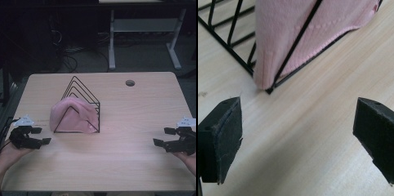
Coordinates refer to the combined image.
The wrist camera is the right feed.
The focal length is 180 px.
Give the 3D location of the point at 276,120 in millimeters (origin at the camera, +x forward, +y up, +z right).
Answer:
(153, -19, -18)

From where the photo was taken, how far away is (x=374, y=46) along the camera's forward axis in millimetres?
212

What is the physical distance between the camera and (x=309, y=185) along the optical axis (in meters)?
0.135

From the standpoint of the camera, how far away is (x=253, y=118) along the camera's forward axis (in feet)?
0.491

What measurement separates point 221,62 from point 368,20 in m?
0.184

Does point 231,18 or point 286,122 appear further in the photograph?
point 231,18

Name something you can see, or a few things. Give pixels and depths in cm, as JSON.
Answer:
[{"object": "cloth", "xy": [284, 23], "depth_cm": 10.0}]

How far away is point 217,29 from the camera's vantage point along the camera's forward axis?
7.25 inches

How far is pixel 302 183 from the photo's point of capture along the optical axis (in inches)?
5.30

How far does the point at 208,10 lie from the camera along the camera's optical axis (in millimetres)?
195

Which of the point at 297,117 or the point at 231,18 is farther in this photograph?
the point at 231,18

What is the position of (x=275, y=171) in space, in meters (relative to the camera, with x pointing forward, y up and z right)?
(0.135, -0.056, -0.016)

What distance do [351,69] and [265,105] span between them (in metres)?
0.100

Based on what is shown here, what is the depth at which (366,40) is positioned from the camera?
0.215m

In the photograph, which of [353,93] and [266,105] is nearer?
[266,105]

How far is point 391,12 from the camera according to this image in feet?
0.809

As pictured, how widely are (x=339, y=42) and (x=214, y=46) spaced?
137 millimetres

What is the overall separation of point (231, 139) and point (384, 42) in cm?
21.1
